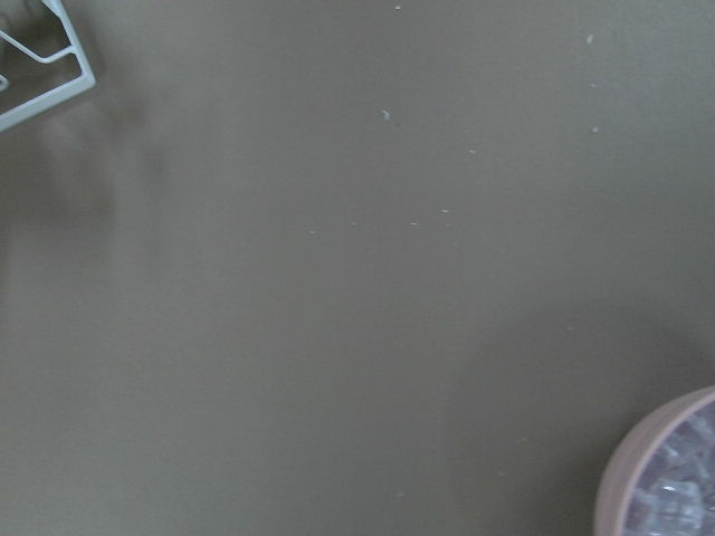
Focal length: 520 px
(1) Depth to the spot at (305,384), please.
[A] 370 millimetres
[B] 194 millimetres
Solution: A
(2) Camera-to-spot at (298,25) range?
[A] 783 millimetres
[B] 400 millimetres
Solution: B
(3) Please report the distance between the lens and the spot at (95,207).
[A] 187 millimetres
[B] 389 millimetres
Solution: B
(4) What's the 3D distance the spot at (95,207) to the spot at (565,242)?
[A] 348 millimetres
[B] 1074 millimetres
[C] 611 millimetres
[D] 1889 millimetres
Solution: A
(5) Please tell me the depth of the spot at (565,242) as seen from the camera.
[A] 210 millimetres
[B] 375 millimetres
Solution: B
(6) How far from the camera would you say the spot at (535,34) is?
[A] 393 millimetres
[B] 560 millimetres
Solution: A
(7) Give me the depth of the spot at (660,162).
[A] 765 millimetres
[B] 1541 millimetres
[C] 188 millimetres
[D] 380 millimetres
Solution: D
